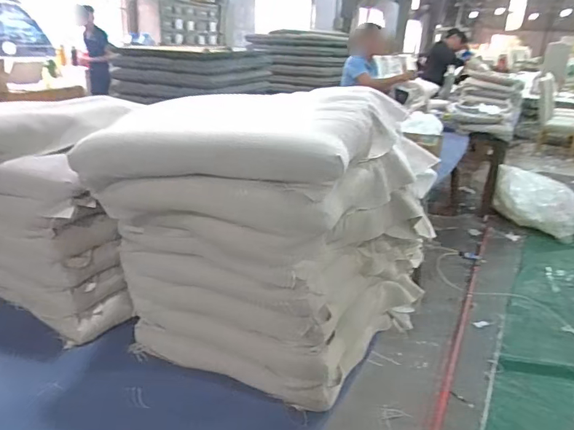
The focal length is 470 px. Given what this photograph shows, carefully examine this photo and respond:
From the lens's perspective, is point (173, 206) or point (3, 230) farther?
point (3, 230)

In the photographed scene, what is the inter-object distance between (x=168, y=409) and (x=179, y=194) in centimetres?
41.4

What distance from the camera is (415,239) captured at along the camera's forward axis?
1093mm

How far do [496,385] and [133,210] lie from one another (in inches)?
76.20

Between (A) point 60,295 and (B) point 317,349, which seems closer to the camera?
(B) point 317,349

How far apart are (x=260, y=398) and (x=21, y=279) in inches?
24.46

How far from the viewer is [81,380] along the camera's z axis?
0.91m

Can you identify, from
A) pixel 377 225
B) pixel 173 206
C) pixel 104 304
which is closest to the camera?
pixel 173 206

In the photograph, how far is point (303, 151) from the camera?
2.145 feet

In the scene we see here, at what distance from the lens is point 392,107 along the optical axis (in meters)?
0.97

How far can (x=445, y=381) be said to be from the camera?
2087mm

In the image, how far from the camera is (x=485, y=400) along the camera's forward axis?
80.72 inches

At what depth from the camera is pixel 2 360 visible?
95.4cm

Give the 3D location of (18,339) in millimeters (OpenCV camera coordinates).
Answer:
(-587, 272, 1022)

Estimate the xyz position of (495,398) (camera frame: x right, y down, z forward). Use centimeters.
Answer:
(91.8, 81.0, 205.3)

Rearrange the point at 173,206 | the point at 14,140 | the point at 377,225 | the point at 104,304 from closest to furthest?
1. the point at 173,206
2. the point at 377,225
3. the point at 14,140
4. the point at 104,304

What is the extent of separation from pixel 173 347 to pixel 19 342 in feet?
1.12

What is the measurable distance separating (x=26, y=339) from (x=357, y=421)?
1.32 m

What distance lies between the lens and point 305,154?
653mm

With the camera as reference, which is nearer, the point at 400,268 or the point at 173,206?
the point at 173,206

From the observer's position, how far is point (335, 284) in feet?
2.82

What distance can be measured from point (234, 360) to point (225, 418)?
11.6cm

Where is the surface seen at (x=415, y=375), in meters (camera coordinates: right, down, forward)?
(0.589, 0.736, 2.146)
